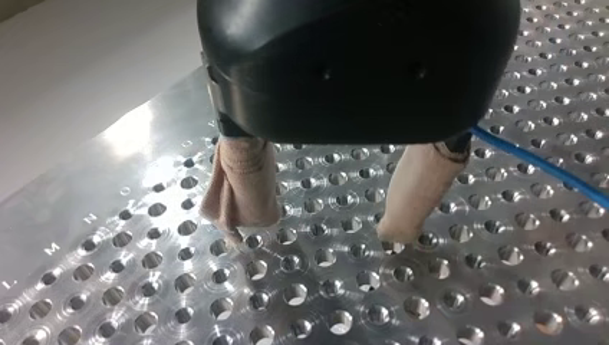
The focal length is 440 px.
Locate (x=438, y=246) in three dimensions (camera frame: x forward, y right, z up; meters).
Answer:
(0.178, 0.053, -0.025)

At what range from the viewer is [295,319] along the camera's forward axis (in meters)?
0.161

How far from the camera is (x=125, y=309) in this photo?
170mm

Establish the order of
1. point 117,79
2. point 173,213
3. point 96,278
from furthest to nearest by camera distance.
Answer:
1. point 117,79
2. point 173,213
3. point 96,278

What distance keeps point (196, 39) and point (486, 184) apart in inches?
8.84

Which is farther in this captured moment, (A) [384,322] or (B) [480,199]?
(B) [480,199]

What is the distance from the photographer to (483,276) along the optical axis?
16.7 cm

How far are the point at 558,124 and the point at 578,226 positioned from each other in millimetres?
68

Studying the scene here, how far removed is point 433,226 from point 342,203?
0.040 metres

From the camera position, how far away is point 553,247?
6.80 inches

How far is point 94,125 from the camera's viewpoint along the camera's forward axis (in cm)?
25.3

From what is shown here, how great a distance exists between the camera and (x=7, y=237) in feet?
0.654

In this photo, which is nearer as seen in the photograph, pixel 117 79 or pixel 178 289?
pixel 178 289

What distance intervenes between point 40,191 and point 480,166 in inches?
8.45

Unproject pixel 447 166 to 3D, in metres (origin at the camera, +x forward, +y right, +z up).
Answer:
(0.130, 0.041, 0.006)

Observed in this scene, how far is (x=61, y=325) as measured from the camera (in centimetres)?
16.7

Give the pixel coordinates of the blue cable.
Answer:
(546,167)

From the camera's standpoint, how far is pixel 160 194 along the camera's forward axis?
210mm
